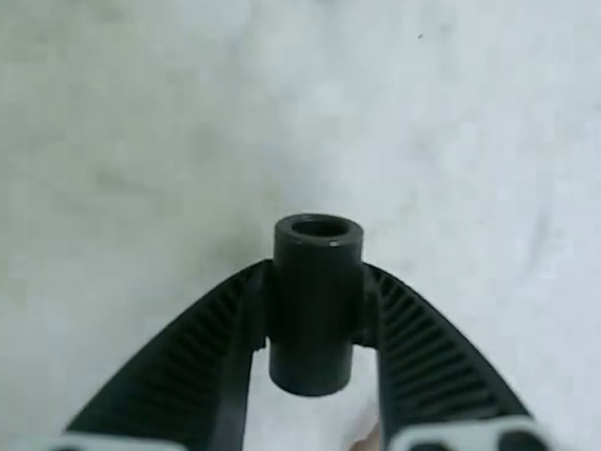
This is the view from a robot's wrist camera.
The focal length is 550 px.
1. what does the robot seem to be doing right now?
gripping and holding up a part
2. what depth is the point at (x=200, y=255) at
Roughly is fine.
6 inches.
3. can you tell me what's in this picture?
a gripper with two dark ribbed fingers is holding a black tube-like piece upright over a pale, slightly mottled surface.
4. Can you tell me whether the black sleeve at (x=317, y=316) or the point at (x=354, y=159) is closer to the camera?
The black sleeve at (x=317, y=316).
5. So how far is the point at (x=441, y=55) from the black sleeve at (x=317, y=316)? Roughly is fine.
3 inches.
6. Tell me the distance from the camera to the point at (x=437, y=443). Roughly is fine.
3 inches.
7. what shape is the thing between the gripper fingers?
a hollow cylinder
